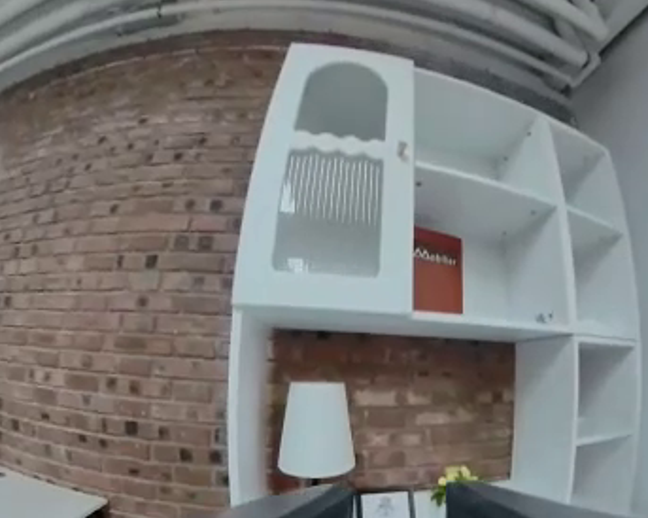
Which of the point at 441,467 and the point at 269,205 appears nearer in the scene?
the point at 269,205

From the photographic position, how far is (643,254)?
719 mm

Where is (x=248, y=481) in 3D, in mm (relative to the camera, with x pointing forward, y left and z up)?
(440, 167, -400)

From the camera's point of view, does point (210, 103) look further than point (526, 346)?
Yes

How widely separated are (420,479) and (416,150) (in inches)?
40.35

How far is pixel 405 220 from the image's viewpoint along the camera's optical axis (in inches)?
20.60

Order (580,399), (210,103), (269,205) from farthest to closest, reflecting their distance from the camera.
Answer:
(210,103) → (580,399) → (269,205)

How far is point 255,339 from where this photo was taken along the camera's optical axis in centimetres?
57.7

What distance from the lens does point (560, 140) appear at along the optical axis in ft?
2.390

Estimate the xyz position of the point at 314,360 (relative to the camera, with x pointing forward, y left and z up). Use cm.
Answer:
(75.0, 3.3, -27.0)

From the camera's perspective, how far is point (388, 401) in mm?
705

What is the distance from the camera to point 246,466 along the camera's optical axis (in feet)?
1.457

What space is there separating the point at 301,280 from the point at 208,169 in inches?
26.58

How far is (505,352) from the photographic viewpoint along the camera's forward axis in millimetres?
748

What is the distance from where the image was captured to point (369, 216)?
0.533 metres

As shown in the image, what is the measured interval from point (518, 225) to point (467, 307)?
282 millimetres

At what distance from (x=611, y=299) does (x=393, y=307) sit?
73.1cm

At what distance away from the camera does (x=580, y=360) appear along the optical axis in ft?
2.102

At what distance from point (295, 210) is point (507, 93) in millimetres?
1343

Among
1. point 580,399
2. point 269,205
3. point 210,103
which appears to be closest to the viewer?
point 269,205

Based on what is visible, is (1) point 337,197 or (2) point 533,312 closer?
(1) point 337,197

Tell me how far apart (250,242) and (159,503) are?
800mm

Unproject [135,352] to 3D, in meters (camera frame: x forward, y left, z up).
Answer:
(0.772, 0.563, -0.235)
